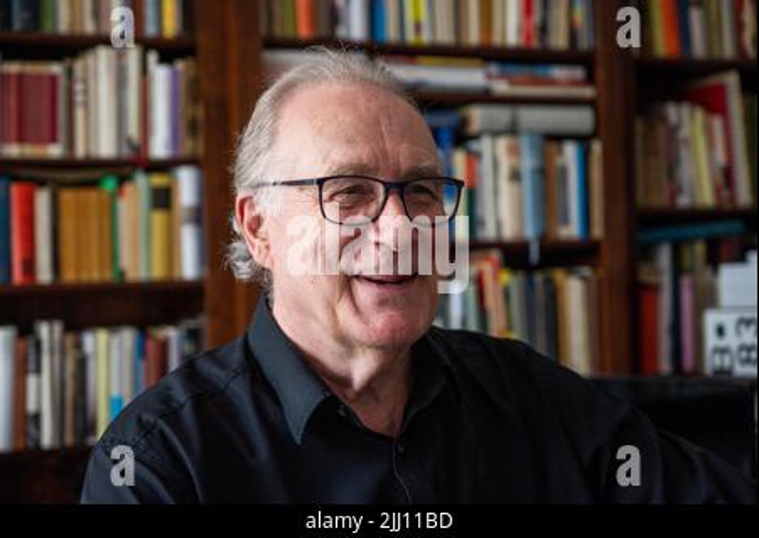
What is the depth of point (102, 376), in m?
2.22
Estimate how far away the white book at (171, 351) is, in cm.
229.3
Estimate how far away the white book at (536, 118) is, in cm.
258.0
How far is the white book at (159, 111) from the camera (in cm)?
224.2
